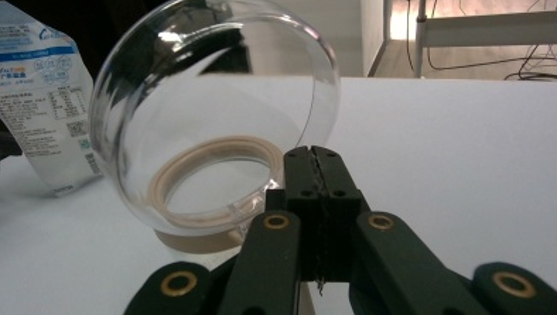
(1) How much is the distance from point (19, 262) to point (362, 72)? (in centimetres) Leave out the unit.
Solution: 167
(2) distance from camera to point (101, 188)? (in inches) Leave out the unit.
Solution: 14
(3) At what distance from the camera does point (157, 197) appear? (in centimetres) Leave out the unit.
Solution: 17
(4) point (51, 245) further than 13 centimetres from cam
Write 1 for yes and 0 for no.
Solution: 1
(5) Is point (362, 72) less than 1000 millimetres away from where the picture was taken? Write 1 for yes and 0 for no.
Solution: 0
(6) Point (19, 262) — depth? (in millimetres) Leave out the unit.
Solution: 274
